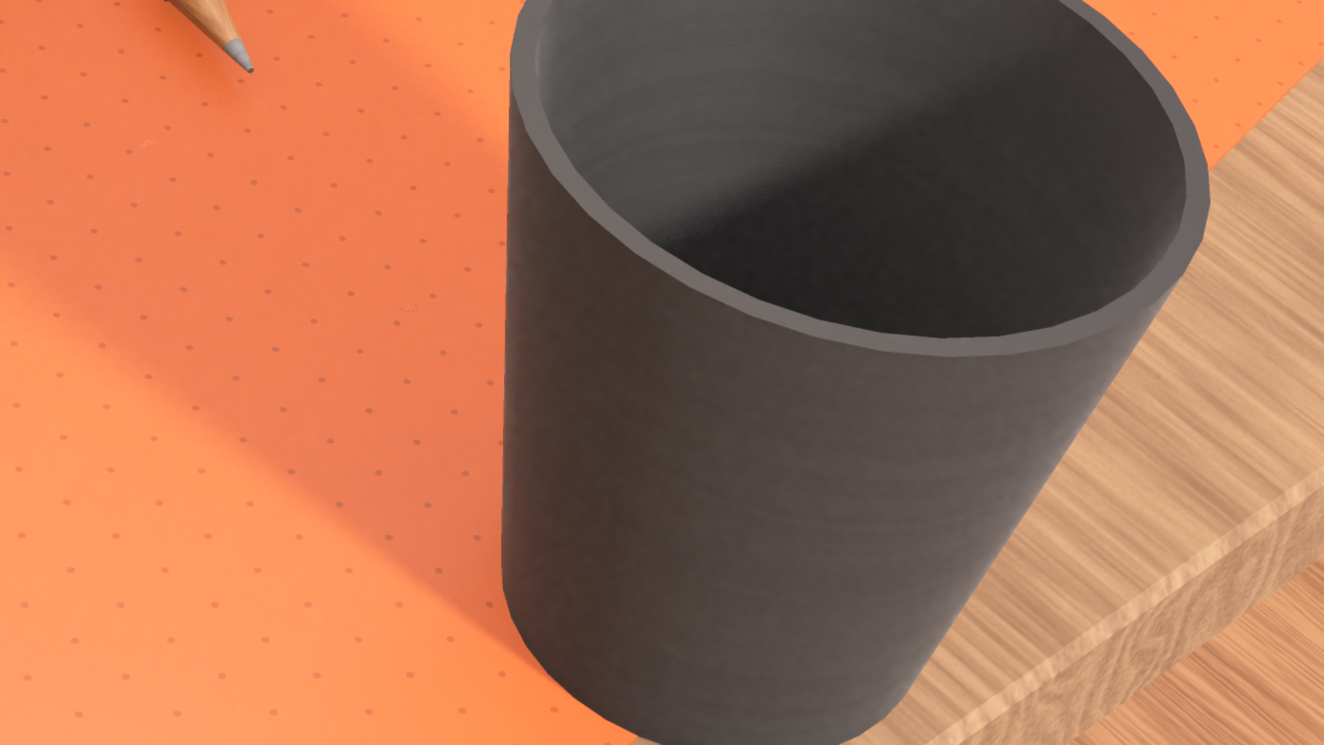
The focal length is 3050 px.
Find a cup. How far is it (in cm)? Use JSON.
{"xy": [772, 441], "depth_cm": 35.2}
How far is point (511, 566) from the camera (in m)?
0.41
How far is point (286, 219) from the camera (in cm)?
46.6
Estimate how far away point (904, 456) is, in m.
0.35
